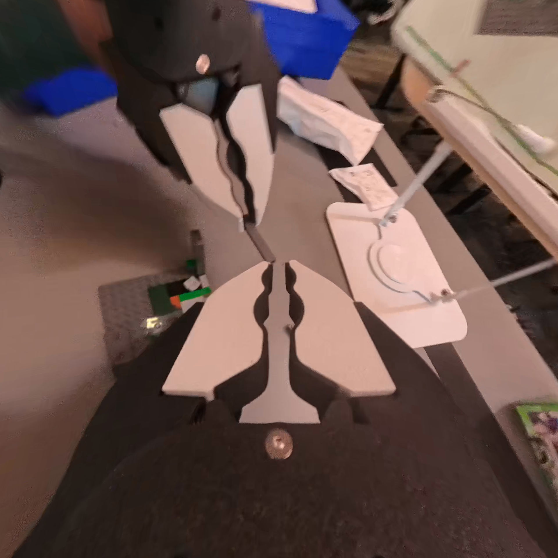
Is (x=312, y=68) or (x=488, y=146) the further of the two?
(x=312, y=68)

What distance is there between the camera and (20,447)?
16.7 centimetres

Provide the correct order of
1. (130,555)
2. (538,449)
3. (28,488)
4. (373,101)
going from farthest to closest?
(373,101) → (538,449) → (28,488) → (130,555)

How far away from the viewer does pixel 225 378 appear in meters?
0.07

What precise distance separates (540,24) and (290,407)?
356mm

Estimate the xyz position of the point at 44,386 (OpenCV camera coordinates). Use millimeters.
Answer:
(-185, 85, 185)

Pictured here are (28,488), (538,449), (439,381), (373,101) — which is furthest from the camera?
(373,101)

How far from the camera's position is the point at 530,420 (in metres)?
0.27

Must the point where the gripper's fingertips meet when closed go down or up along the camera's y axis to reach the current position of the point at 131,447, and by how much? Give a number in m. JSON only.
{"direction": "down", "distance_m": 0.046}

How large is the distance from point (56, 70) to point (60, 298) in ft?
0.59

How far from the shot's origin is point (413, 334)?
0.964 feet

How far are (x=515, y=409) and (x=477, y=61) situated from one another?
14.87 inches

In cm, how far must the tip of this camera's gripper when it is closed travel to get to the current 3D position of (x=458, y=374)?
29.4

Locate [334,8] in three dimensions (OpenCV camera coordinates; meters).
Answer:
(0.119, -0.584, 0.505)

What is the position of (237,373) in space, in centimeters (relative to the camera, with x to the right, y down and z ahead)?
(-1.2, 2.7, 6.8)

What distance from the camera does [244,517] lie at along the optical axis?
0.04 m

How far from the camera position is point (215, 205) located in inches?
6.64

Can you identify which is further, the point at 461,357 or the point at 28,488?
the point at 461,357

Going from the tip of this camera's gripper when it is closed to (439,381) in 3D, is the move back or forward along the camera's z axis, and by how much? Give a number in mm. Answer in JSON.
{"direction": "back", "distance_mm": 78}

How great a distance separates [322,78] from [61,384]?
707 mm

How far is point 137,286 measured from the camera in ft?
0.76

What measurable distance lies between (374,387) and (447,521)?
27 mm

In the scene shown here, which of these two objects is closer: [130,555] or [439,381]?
[130,555]

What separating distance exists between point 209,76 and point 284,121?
1.135ft

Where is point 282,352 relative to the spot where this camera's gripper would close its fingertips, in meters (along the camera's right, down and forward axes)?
(0.004, 0.085, 0.102)

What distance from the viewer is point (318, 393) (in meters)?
0.07

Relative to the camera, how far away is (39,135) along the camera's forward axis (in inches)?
11.13
